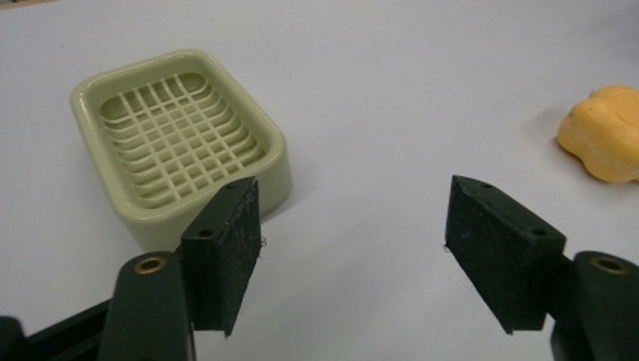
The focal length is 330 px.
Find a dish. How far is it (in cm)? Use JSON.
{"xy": [181, 136], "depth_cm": 18.7}
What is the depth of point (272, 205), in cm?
17.5
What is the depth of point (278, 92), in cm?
24.2
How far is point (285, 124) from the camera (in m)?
0.221
